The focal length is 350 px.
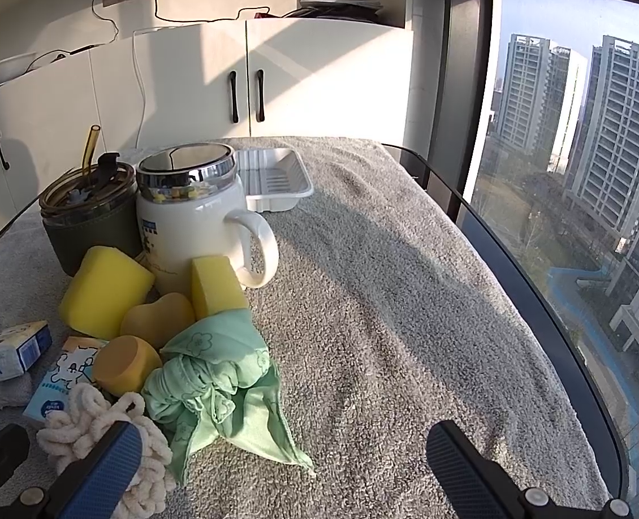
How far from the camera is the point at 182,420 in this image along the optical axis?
155mm

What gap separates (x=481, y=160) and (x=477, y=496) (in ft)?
3.034

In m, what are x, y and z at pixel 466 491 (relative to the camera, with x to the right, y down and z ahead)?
(0.042, 0.059, 0.072)

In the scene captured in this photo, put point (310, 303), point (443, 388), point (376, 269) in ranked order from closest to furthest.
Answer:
point (443, 388), point (310, 303), point (376, 269)

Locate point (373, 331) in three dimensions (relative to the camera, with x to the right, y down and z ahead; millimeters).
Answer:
(42, 54, 261)

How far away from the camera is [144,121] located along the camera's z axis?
0.732 metres

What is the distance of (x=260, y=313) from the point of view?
0.272 m

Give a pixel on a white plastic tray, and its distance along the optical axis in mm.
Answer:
(276, 178), 509 mm

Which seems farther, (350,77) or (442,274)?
(350,77)

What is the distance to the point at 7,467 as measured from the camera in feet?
0.249

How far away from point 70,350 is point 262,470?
6.15 inches

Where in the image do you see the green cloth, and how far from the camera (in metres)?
[220,390], 0.172 metres

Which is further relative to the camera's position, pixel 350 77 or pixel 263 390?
pixel 350 77

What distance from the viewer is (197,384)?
15.7 cm

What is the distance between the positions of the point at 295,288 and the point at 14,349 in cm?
23.2

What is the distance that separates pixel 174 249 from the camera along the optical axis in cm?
23.2

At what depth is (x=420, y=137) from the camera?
0.843 metres

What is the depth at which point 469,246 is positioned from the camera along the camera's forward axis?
39.1cm

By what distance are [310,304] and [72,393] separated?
0.638 ft
